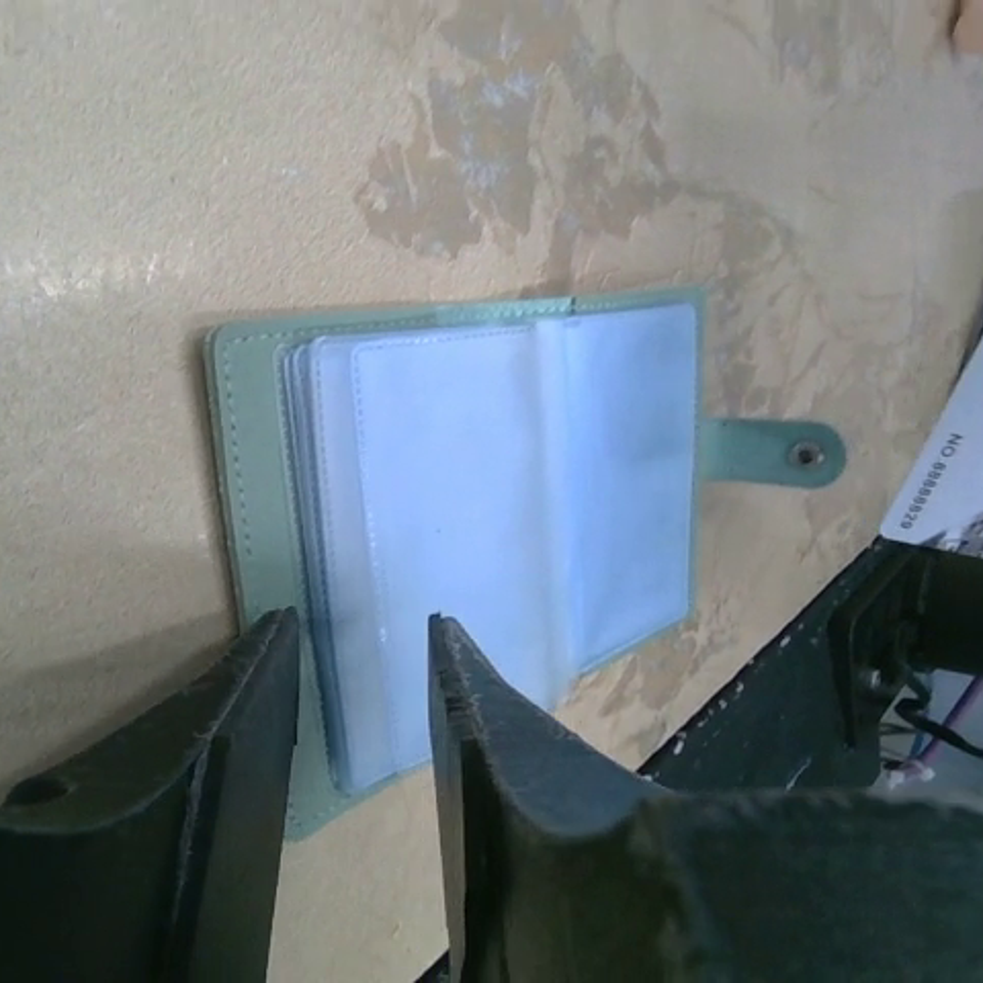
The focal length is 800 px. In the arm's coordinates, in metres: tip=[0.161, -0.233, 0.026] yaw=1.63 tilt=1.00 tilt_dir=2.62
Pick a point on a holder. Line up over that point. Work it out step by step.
Holder: pixel (463, 541)
Spot straight below the gripper: (326, 620)
Offset right in the image ≈ 0.037 m
Offset up in the image ≈ 0.013 m
Image right, in the arm's axes = (cos(yaw), sin(yaw)) = (cos(1.63), sin(1.63)) = (-0.059, 0.998)
Image up, in the arm's axes = (-sin(yaw), cos(yaw)) = (-0.998, -0.059)
Move = offset right × image right + offset up × image up = 0.037 × (-0.059, 0.998) + 0.013 × (-0.998, -0.059) = (-0.015, 0.036) m
Target = tip + move = (0.161, -0.233) + (-0.015, 0.036) = (0.146, -0.197) m
Distance to move = √((-0.015)² + 0.036²) = 0.039 m
Lined up already (within 0.02 m)? 0.039 ≥ 0.02, so no
